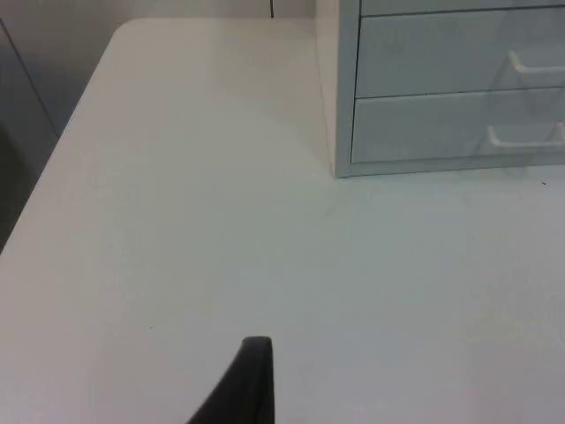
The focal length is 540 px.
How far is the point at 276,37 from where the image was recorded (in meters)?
0.702

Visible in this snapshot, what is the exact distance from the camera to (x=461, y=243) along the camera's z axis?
47.7 cm

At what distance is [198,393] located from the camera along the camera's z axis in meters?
0.399

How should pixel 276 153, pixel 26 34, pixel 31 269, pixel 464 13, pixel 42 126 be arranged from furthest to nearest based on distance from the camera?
pixel 42 126 > pixel 26 34 > pixel 276 153 > pixel 31 269 > pixel 464 13

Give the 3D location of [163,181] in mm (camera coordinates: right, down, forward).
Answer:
(-122, -40, 541)

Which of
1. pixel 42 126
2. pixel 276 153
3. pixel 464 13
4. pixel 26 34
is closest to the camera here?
pixel 464 13

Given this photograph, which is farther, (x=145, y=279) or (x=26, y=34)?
(x=26, y=34)

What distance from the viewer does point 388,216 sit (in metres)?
0.500

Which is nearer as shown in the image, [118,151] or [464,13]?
[464,13]

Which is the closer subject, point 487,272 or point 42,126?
point 487,272

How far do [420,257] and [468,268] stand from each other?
4.0cm

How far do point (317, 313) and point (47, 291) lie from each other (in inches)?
9.00

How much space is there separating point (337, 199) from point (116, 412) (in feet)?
0.869

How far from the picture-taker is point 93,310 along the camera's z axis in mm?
448

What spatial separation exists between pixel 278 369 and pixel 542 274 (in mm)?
233

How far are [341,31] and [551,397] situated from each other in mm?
308

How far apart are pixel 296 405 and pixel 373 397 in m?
0.056

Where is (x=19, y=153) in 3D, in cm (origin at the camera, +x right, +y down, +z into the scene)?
(-45.5, -11.7, 93.5)

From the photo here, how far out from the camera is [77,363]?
0.418 meters

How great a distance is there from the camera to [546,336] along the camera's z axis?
41.8cm

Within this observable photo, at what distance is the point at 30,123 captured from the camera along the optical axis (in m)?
0.881

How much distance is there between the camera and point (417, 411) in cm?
38.5

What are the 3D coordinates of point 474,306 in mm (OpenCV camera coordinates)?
(151, 68, 437)
